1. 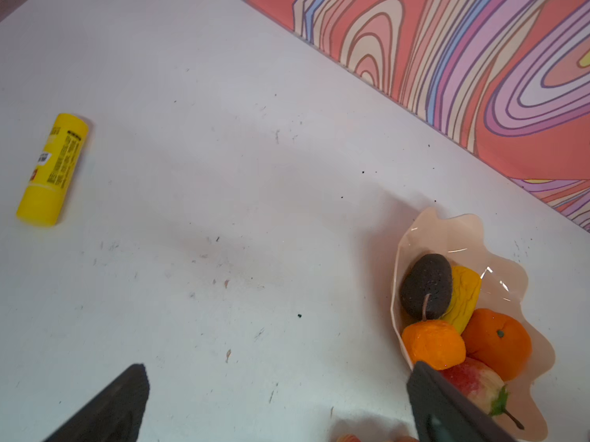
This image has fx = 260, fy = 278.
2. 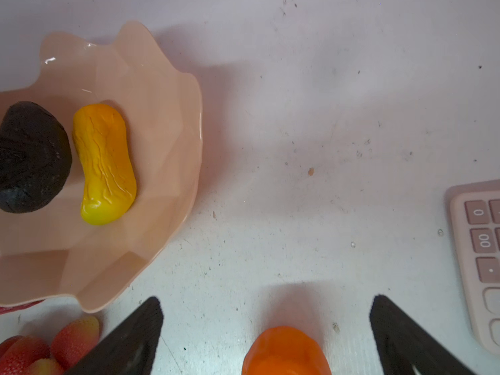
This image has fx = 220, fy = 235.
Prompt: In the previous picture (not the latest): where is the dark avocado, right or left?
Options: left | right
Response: right

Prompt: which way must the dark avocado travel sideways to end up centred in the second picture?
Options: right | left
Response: right

